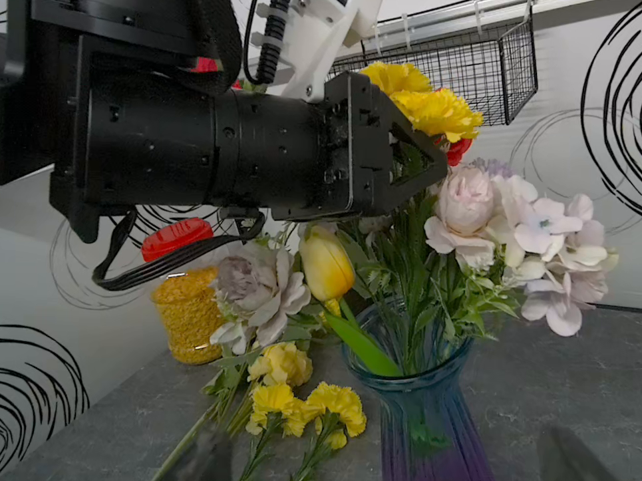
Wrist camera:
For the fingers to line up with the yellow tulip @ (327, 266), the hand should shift 4 centimetres to the left.
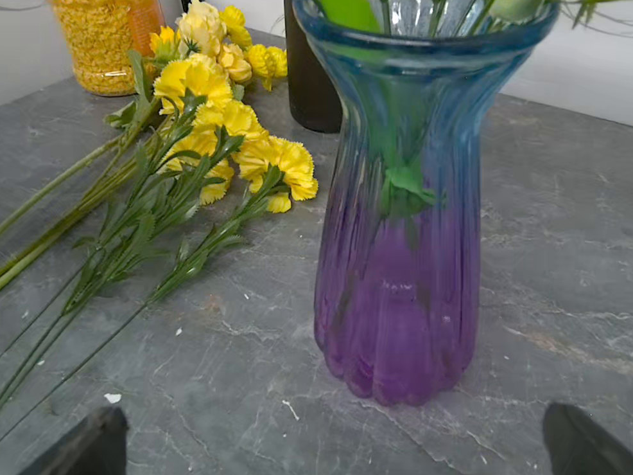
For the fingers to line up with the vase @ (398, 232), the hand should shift 3 centimetres to the right.
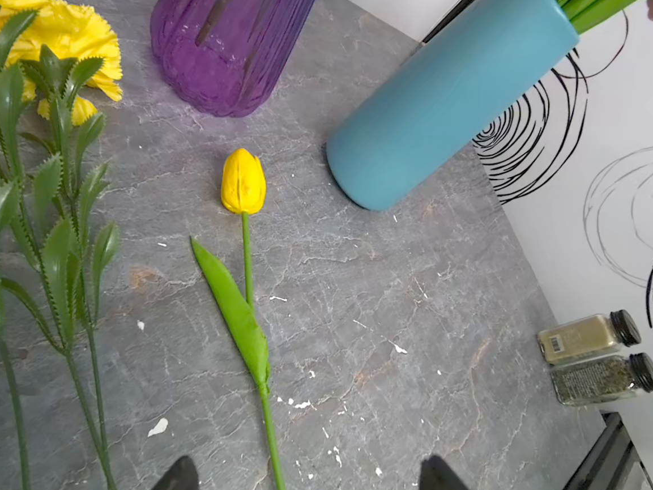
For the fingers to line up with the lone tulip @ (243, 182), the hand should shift 5 centimetres to the left.
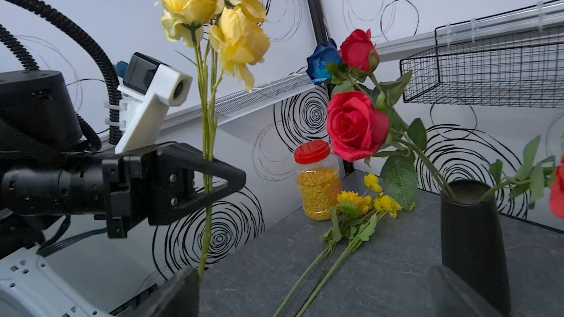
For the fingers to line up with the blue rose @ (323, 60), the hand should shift 1 centimetre to the right.
